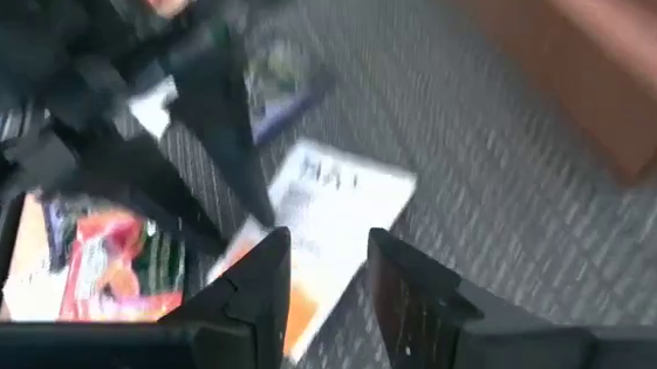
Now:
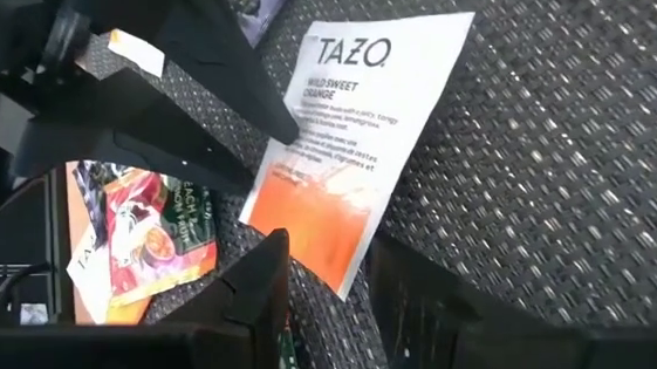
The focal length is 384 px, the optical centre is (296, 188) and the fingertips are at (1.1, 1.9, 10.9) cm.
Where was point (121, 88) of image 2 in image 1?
[143, 147]
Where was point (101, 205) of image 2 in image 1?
[67, 234]
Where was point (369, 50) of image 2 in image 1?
[341, 179]
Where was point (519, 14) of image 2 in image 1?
[442, 191]
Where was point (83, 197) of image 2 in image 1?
[46, 223]
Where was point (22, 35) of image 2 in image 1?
[93, 102]
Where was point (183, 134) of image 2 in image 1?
[177, 196]
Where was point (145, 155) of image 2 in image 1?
[143, 204]
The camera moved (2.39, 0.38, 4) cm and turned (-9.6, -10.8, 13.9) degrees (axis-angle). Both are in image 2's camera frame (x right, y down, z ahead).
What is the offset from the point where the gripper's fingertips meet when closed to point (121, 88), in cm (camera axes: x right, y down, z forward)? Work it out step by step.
Match in image 1: (143, 147)
Lens distortion: small
Without the rotation = (143, 147) rotated by (9.6, 10.8, -13.9) degrees = (206, 114)
Parallax in x = 206 - 121 = 85 px
Pixels from centre = 206 - 296 = -90 px
Depth = (focal length · move right - pixels from centre · move ahead) / parallax = (384 · 2.39 - (-90) · 4) / 85 = (917.76 - (-360)) / 85 = 1277.76 / 85 = 15.0 cm
Right of the camera = (x - centre x) · depth / focal length = (121 - 296) · 15.0 / 384 = -6.8 cm
Down from the camera = (y - centre y) · depth / focal length = (88 - 188) · 15.0 / 384 = -3.9 cm
Offset = (right, down, depth) - fingertips = (-6.8, -3.9, 15.0) - (1.1, 1.9, 10.9) = (-7.9, -5.8, 4.1) cm
Between the fingers? no
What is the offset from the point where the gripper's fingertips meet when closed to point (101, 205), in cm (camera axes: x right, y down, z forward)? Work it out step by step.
Match in image 1: (67, 234)
Lens distortion: small
Without the rotation = (67, 234) rotated by (9.6, 10.8, -13.9) degrees = (166, 209)
Parallax in x = 166 - 101 = 65 px
Pixels from centre = 166 - 296 = -130 px
Depth = (focal length · move right - pixels from centre · move ahead) / parallax = (384 · 2.39 - (-130) · 4) / 65 = (917.76 - (-520)) / 65 = 1437.76 / 65 = 22.1 cm
Right of the camera = (x - centre x) · depth / focal length = (101 - 296) · 22.1 / 384 = -11.2 cm
Down from the camera = (y - centre y) · depth / focal length = (205 - 188) · 22.1 / 384 = 1.0 cm
Offset = (right, down, depth) - fingertips = (-11.2, 1.0, 22.1) - (1.1, 1.9, 10.9) = (-12.3, -0.9, 11.2) cm
Between the fingers? no
